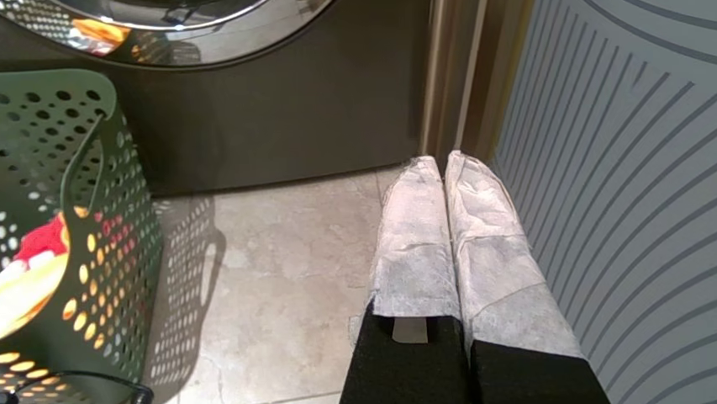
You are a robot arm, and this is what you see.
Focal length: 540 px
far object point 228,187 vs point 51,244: point 228,187
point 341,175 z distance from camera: 103 centimeters
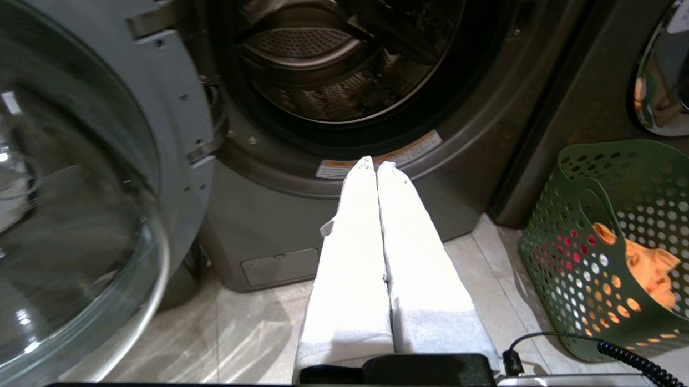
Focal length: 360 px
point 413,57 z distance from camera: 89 centimeters
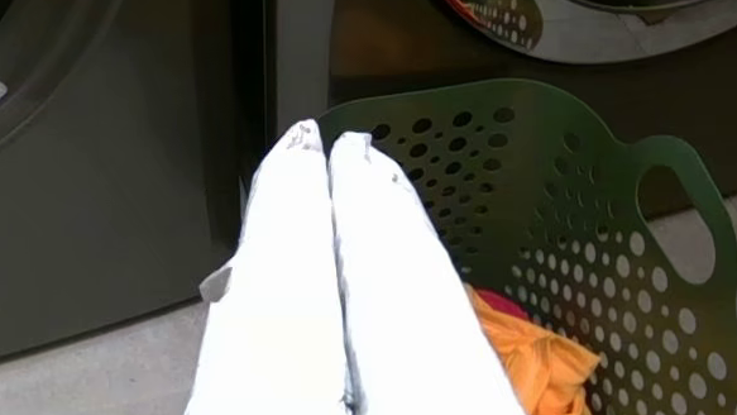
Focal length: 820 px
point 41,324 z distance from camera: 85 centimeters
